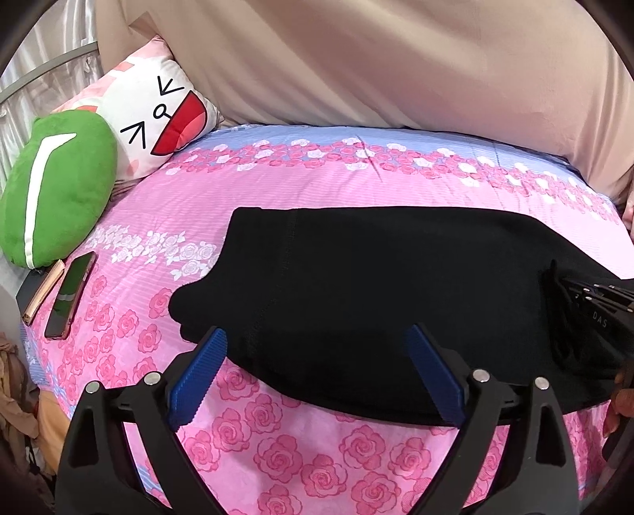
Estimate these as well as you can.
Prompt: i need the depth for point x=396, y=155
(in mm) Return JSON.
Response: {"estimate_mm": 391}

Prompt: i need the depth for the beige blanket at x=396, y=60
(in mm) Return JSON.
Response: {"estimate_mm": 297}

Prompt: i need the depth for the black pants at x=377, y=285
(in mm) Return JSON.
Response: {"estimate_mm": 187}

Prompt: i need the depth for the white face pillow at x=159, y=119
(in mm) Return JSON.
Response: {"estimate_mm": 408}

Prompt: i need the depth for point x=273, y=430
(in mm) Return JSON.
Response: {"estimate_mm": 135}

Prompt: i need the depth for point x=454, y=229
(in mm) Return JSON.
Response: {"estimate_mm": 220}

